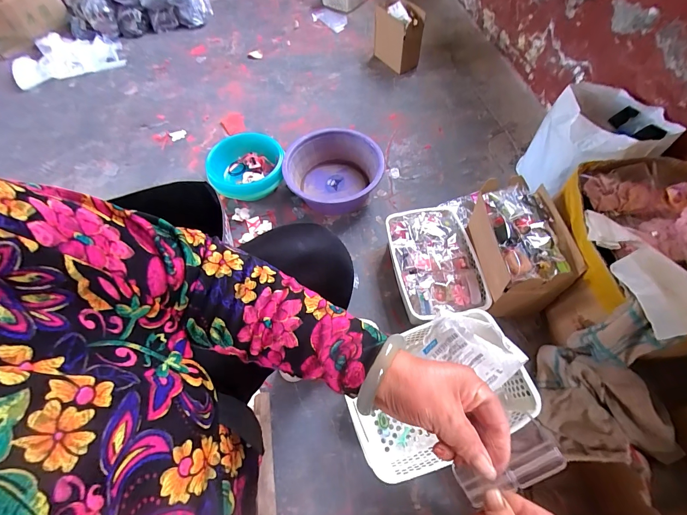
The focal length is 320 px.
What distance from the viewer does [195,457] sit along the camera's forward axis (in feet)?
0.724

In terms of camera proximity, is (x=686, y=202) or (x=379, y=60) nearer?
(x=686, y=202)

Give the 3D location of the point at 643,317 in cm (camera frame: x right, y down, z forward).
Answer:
(50.1, 10.0, 54.1)

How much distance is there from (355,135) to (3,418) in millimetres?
981

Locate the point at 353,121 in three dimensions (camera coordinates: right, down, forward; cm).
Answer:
(3.6, -51.0, 121.2)

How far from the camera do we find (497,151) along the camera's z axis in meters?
1.092

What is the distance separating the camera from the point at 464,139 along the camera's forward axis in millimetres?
1130

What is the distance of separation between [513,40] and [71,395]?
61.89 inches

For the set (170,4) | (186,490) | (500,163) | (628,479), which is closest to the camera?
(186,490)

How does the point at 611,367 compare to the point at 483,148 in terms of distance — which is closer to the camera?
the point at 611,367

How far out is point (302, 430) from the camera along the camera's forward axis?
2.301 feet

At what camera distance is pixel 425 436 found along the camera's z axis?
59.1 centimetres

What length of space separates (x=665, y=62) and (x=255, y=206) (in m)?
1.110

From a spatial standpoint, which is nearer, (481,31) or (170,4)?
(481,31)

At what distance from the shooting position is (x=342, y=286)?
0.460 meters

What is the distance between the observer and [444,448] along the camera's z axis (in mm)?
264

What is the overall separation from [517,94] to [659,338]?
3.206ft

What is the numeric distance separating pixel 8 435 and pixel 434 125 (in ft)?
4.100

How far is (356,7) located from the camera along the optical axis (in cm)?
150.2

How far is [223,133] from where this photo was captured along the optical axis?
4.100 feet

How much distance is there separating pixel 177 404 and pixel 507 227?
670mm

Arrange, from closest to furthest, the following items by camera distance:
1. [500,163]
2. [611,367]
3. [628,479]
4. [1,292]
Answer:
[1,292] < [628,479] < [611,367] < [500,163]

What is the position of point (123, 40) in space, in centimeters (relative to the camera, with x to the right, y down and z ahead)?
(-116.7, -115.2, 171.9)
